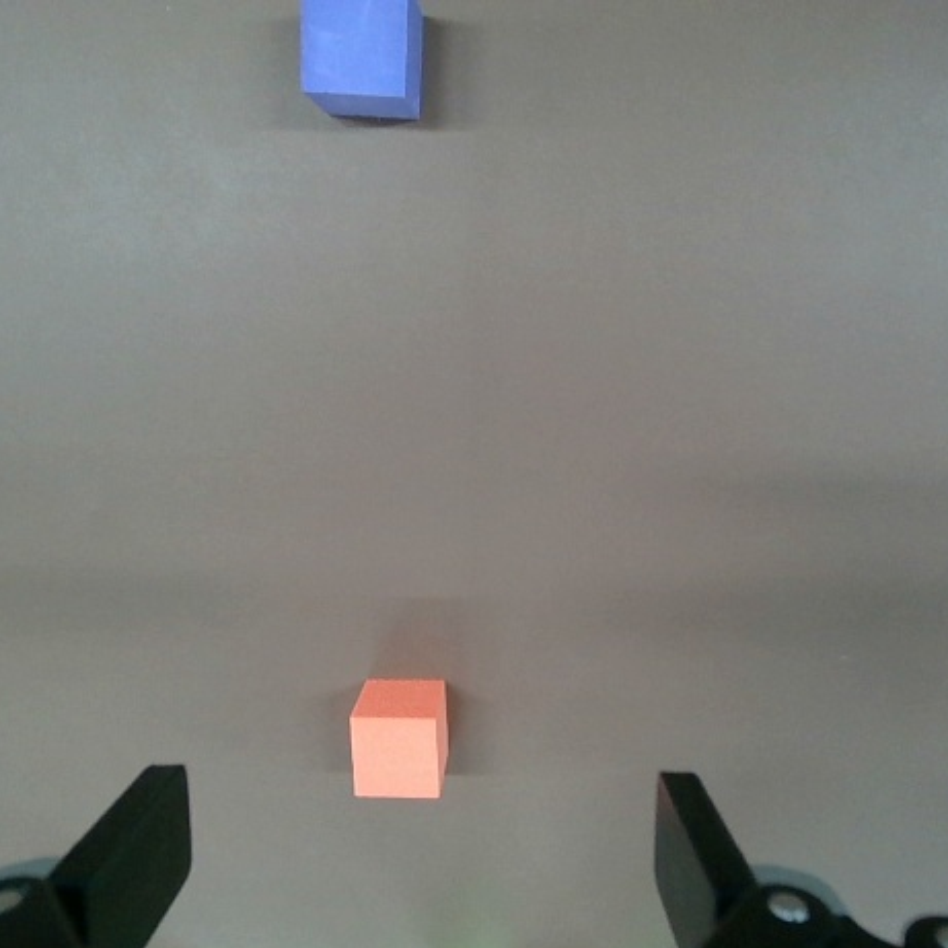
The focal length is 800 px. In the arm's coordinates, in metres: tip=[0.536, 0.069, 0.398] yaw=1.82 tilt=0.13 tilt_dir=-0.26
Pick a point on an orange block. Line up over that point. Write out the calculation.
Orange block: at (397, 720)
Spot straight below the gripper: (496, 451)
Gap right in the image ≈ -0.068 m
Gap up in the image ≈ -0.180 m
Image right, in the arm's axes = (cos(yaw), sin(yaw)) = (cos(1.82), sin(1.82)) = (-0.247, 0.969)
Image up, in the arm's axes = (-sin(yaw), cos(yaw)) = (-0.969, -0.247)
Move = gap right × image right + gap up × image up = -0.068 × (-0.247, 0.969) + (-0.180) × (-0.969, -0.247) = (0.191, -0.021) m
New position = tip + move = (0.536, 0.069) + (0.191, -0.021) = (0.727, 0.048) m
Length of the move = √(0.191² + (-0.021)²) = 0.192 m
Lined up before the move (within 0.02 m)? 0.192 ≥ 0.02, so no
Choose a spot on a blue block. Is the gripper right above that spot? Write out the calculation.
Blue block: at (360, 42)
Spot straight below the gripper: (496, 451)
Gap right in the image ≈ -0.070 m
Gap up in the image ≈ 0.243 m
Image right, in the arm's axes = (cos(yaw), sin(yaw)) = (cos(1.82), sin(1.82)) = (-0.247, 0.969)
Image up, in the arm's axes = (-sin(yaw), cos(yaw)) = (-0.969, -0.247)
Move = gap right × image right + gap up × image up = -0.070 × (-0.247, 0.969) + 0.243 × (-0.969, -0.247) = (-0.218, -0.128) m
New position = tip + move = (0.536, 0.069) + (-0.218, -0.128) = (0.318, -0.059) m
Length of the move = √((-0.218)² + (-0.128)²) = 0.253 m
Lined up (within 0.02 m)? 0.253 ≥ 0.02, so no
